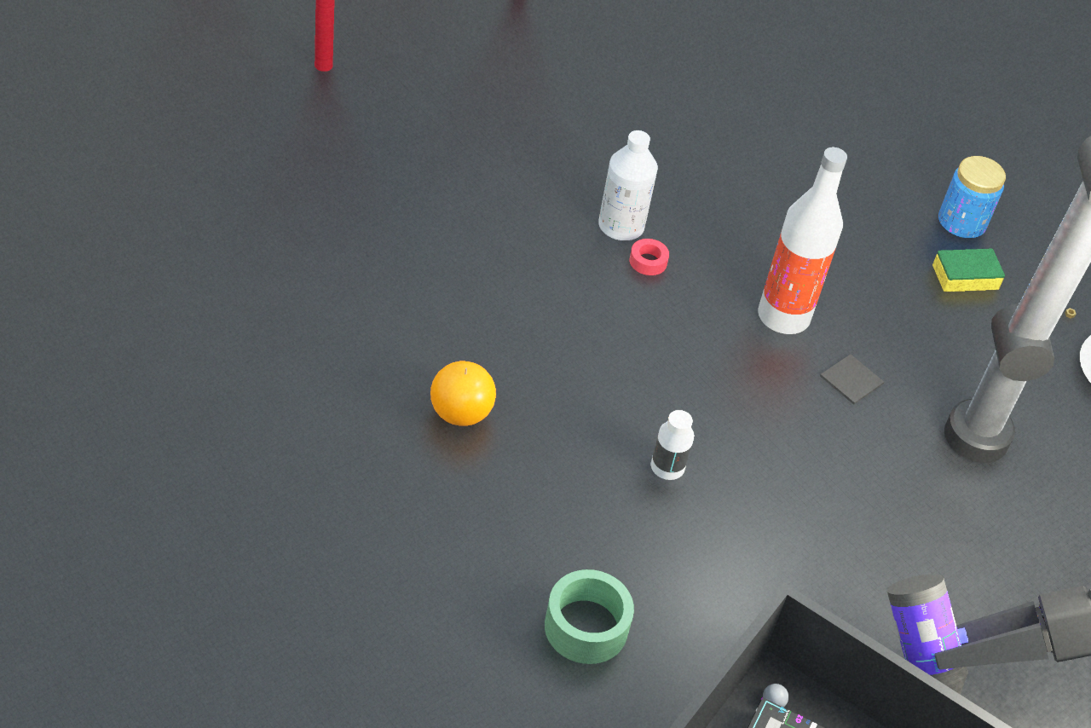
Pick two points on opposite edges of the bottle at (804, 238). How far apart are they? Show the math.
Physical size ≈ 7.4 cm
Edge pixels: (781, 231), (835, 249)
Apparent size = sqrt((835 - 781)^2 + (249 - 231)^2) = 57 px
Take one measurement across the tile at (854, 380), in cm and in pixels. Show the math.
Physical size ≈ 6.1 cm
Edge pixels: (835, 364), (869, 393)
Apparent size = sqrt((869 - 835)^2 + (393 - 364)^2) = 45 px
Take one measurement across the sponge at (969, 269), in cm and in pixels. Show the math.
Physical size ≈ 9.7 cm
Edge pixels: (935, 271), (1002, 268)
Apparent size = sqrt((1002 - 935)^2 + (271 - 268)^2) = 67 px
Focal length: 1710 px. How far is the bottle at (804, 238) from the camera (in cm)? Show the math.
Depth = focal length * physical size / apparent size = 1710 * 7.4 / 57 = 222.0 cm
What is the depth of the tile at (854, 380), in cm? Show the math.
Depth = focal length * physical size / apparent size = 1710 * 6.1 / 45 = 231.8 cm
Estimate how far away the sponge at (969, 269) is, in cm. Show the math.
Depth = focal length * physical size / apparent size = 1710 * 9.7 / 67 = 247.6 cm
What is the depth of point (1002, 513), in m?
2.22
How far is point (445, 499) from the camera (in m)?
2.13
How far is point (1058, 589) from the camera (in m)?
2.15
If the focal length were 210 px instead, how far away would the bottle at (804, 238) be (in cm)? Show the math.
Depth = focal length * physical size / apparent size = 210 * 7.4 / 57 = 27.3 cm
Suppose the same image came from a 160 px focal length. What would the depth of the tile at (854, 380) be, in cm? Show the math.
Depth = focal length * physical size / apparent size = 160 * 6.1 / 45 = 21.7 cm
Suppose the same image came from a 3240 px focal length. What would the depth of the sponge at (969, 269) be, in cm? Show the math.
Depth = focal length * physical size / apparent size = 3240 * 9.7 / 67 = 469.1 cm
